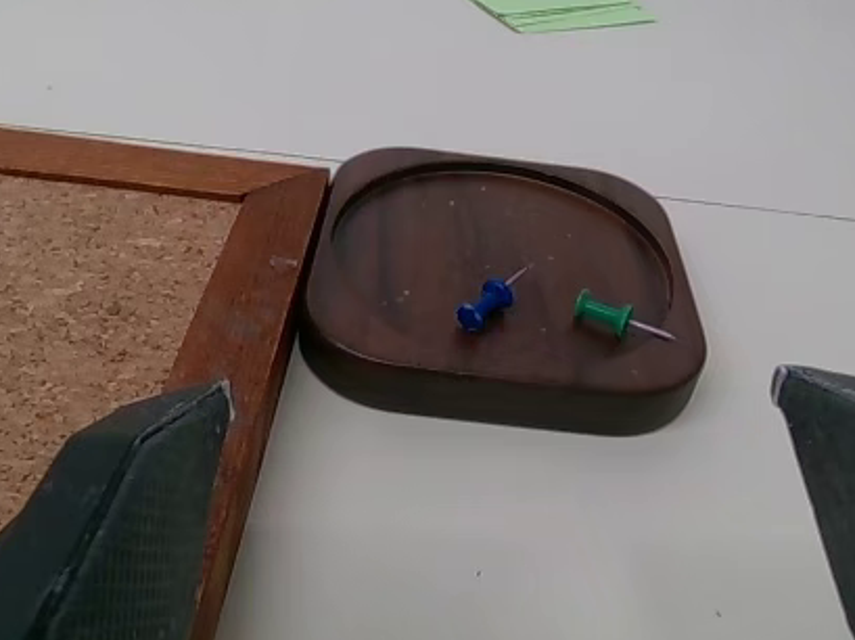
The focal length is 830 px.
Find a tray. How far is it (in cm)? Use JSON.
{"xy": [500, 381], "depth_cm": 17.5}
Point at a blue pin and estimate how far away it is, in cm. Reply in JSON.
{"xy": [486, 306], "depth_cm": 18.5}
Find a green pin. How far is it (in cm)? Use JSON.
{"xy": [605, 316], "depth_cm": 19.1}
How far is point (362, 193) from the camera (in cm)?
22.3
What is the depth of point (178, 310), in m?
0.18
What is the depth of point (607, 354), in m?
0.19
